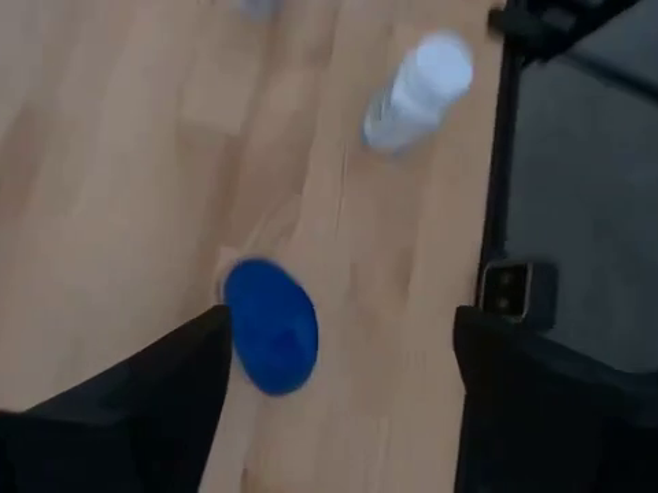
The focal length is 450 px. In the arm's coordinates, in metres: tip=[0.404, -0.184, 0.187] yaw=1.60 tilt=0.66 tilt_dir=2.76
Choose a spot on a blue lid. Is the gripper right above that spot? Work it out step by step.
Blue lid: pixel (272, 326)
Going straight down, the gripper lands at: (262, 344)
Offset right in the picture ≈ 0.004 m
Offset up in the picture ≈ 0.008 m
Picture right, in the arm's axes = (cos(yaw), sin(yaw)) = (cos(1.60), sin(1.60)) = (-0.029, 1.000)
Picture up, in the arm's axes = (-sin(yaw), cos(yaw)) = (-1.000, -0.029)
Move = offset right × picture right + offset up × picture up = 0.004 × (-0.029, 1.000) + 0.008 × (-1.000, -0.029) = (-0.008, 0.004) m
New position = tip + move = (0.404, -0.184) + (-0.008, 0.004) = (0.396, -0.180) m
Distance to move = √((-0.008)² + 0.004²) = 0.009 m
Lined up (within 0.02 m)? 0.009 < 0.02, so yes
